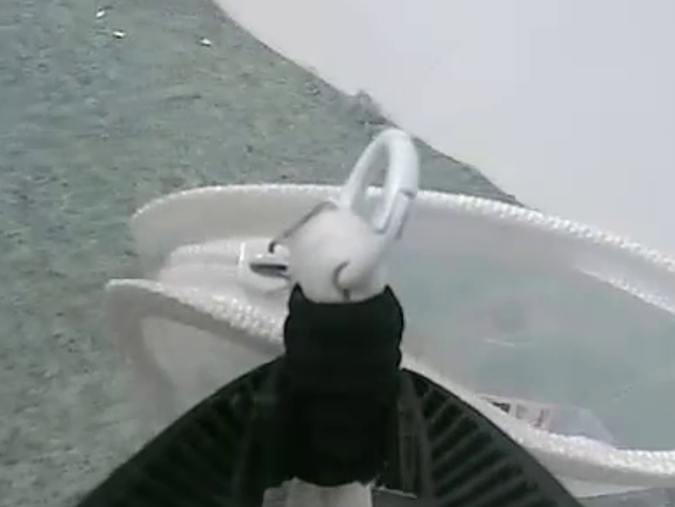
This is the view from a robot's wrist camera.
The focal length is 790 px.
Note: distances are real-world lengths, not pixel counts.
Query: how far between the spot at <158, 467> and the spot at <509, 62>
Result: 47.5 centimeters
Query: Estimate depth: the spot at <509, 62>.
Result: 52.8 centimeters
Query: am i right that the spot at <158, 467> is further from camera than the spot at <155, 11>
Result: no
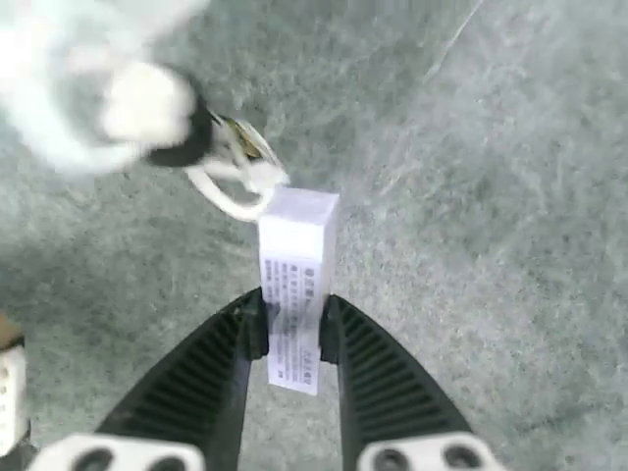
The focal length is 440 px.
Query: how far between the printed white paper tag at <296, 266> and the spot at <484, 363>
Result: 18.5 centimeters
Query: Estimate depth: the spot at <484, 363>.
Result: 25.8 centimeters
Query: am i right that the spot at <594, 247> is further from camera than the printed white paper tag at <296, 266>
Result: yes
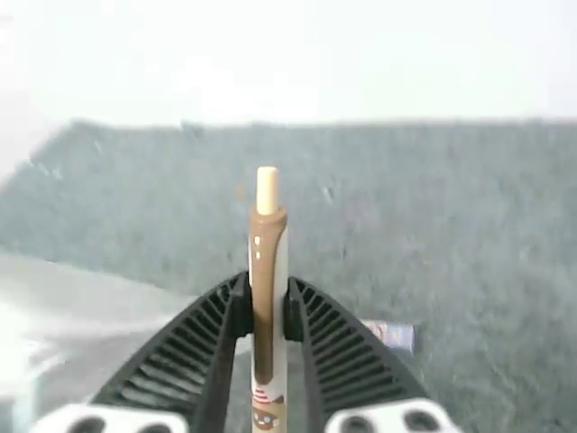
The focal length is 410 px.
Query: how far between the pen at <268, 225> and the spot at <141, 290>
Result: 36.8 centimeters
Query: Estimate depth: the pen at <268, 225>.
Result: 11.3 centimeters
Query: am i right that the spot at <141, 290> is further from camera than the spot at <50, 114>
Result: no
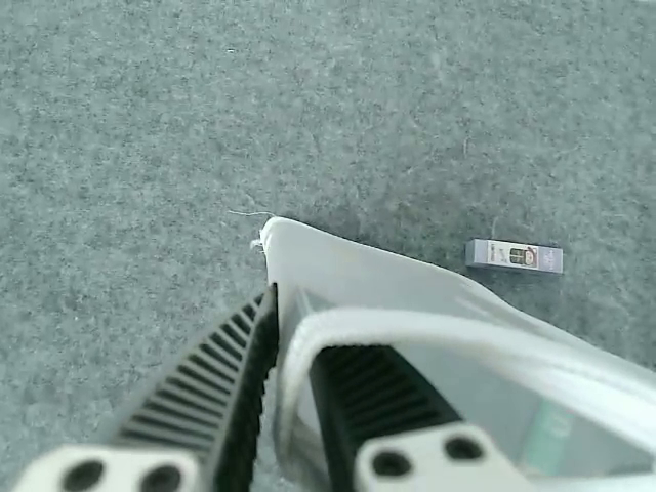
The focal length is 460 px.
Query: how far between the spot at <239, 434> and the small case at <515, 255>
Result: 28.0 centimeters
Query: Estimate depth: the spot at <123, 437>.
Result: 8.3 centimeters
